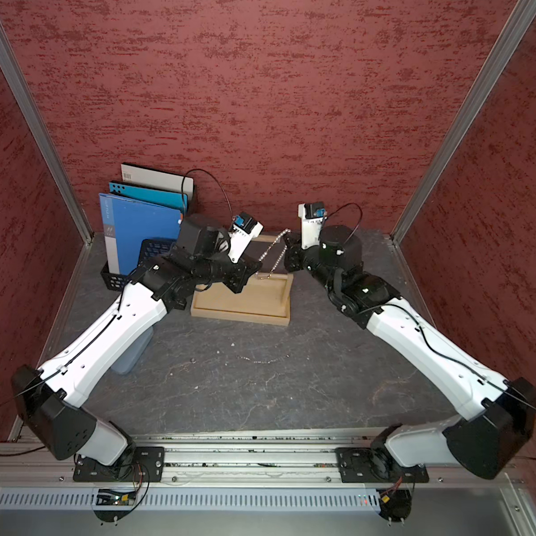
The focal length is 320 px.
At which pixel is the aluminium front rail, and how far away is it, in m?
(273, 483), 0.747 m
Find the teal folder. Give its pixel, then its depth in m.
(163, 198), 0.948 m
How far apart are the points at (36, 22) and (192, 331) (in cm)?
86.3
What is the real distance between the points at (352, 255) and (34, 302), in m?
0.865
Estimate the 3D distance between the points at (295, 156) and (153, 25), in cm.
51.3
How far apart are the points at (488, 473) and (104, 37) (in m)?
1.087
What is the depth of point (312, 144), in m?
0.979
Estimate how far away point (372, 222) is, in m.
1.229
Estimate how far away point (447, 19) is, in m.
0.743
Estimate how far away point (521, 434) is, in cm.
44.4
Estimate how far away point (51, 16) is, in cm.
73.9
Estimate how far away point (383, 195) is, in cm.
113.4
